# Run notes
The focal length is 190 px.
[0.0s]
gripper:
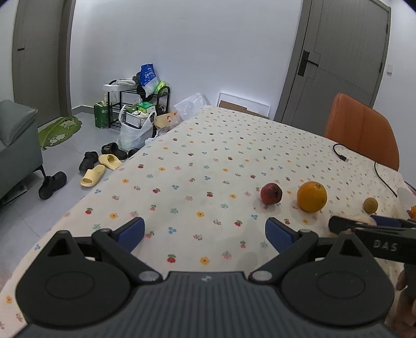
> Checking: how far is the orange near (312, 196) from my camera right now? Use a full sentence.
In this image, the depth of the orange near (312, 196) is roughly 19.6cm.
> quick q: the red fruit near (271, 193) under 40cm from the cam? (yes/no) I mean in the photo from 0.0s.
Yes
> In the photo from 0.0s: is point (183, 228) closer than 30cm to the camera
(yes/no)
Yes
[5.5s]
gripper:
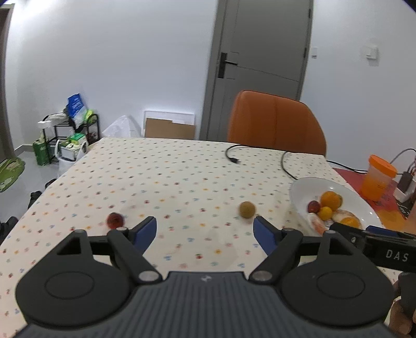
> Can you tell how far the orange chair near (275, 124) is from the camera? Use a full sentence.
The z-distance from the camera to the orange chair near (275, 124) is 72.0cm.
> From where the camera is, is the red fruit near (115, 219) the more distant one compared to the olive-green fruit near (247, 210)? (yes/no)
No
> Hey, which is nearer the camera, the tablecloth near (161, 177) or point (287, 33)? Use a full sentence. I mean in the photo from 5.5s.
The tablecloth near (161, 177) and point (287, 33) differ in depth, and the closer of them is the tablecloth near (161, 177).
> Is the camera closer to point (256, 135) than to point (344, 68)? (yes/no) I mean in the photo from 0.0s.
Yes
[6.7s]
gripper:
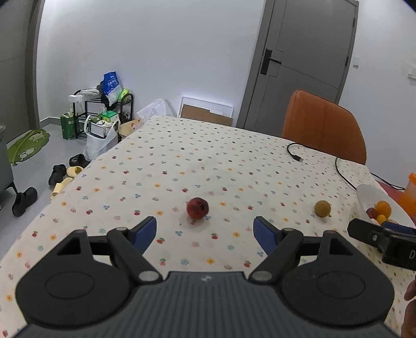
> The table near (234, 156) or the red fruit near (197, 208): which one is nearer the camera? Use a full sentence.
Between the red fruit near (197, 208) and the table near (234, 156), the nearer to the camera turns out to be the red fruit.
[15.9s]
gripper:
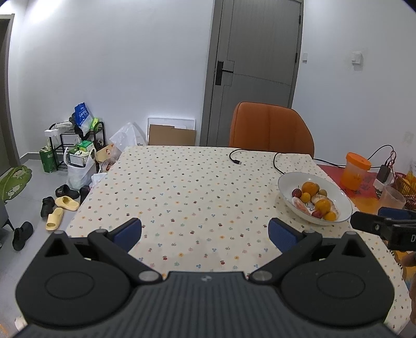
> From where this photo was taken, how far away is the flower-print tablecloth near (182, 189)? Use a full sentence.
The flower-print tablecloth near (182, 189) sits 44.4cm from the camera.
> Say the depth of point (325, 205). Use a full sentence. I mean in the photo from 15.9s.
Point (325, 205) is at a depth of 37.6cm.
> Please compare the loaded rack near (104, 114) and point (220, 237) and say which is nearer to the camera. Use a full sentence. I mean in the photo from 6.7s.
The nearer to the camera, of the loaded rack near (104, 114) and point (220, 237), is point (220, 237).
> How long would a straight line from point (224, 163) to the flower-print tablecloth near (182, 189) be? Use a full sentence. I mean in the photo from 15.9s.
distance from point (224, 163) to the flower-print tablecloth near (182, 189) is roughly 19.6cm
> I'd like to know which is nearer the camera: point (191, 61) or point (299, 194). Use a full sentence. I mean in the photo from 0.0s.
In the depth comparison of point (191, 61) and point (299, 194), the closer one is point (299, 194).
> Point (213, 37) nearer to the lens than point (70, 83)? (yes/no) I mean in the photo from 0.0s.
Yes
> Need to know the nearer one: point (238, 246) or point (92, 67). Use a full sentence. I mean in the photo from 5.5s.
Point (238, 246) and point (92, 67) differ in depth, and the closer of them is point (238, 246).
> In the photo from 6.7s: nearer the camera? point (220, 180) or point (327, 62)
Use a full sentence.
Looking at point (220, 180) and point (327, 62), what sits nearer the lens is point (220, 180).
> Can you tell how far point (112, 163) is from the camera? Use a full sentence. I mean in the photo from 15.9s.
The distance from the camera to point (112, 163) comes out to 171.4cm.
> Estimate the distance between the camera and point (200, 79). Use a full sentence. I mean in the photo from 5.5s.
The image puts point (200, 79) at a depth of 152.3cm.
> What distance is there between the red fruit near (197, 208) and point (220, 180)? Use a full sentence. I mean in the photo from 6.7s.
From the red fruit near (197, 208) to point (220, 180) it is 9.2cm.
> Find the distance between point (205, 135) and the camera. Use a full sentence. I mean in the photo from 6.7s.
Point (205, 135) sits 42.5cm from the camera.
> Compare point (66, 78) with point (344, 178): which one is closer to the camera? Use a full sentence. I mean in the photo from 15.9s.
For point (66, 78) versus point (344, 178), closer to the camera is point (344, 178).
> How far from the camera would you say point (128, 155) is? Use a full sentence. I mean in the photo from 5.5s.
From the lens, point (128, 155) is about 42.3cm away.
